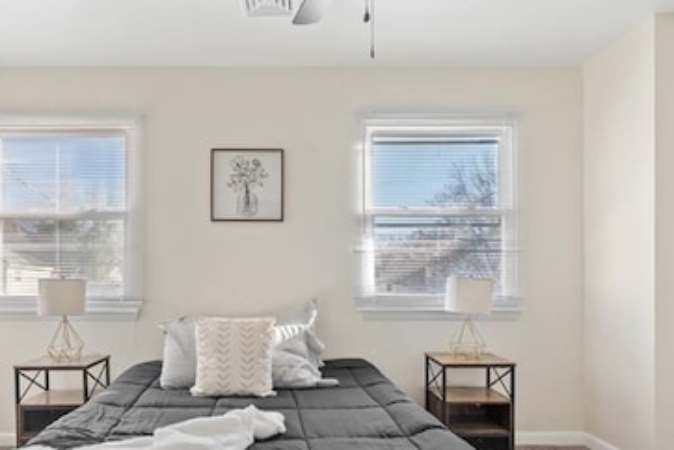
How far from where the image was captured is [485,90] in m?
4.03

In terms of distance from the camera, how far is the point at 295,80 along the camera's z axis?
3.93 m

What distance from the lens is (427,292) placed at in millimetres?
3877

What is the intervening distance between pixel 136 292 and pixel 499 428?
8.03 ft

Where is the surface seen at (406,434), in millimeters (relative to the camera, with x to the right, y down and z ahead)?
(253, 768, 2059)

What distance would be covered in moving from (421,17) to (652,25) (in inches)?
50.4

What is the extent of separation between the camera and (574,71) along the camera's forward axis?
4085mm

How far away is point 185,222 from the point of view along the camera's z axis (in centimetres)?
379

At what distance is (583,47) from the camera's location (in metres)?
3.79

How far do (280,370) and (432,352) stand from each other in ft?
4.27

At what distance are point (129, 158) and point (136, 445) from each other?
2.55 m

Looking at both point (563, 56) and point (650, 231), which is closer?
point (650, 231)

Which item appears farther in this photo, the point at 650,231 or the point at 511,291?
the point at 511,291

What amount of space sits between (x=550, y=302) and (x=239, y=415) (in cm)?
269

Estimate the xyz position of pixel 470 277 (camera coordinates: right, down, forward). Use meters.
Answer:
(0.82, 0.34, 3.63)

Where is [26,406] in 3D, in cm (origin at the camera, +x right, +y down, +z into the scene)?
(-176, 103, 309)

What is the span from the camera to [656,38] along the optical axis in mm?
3388

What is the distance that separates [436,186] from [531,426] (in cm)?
173

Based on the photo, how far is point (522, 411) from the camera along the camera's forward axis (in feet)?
12.6

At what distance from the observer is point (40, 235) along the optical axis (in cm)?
371

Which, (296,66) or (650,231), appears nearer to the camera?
(650,231)
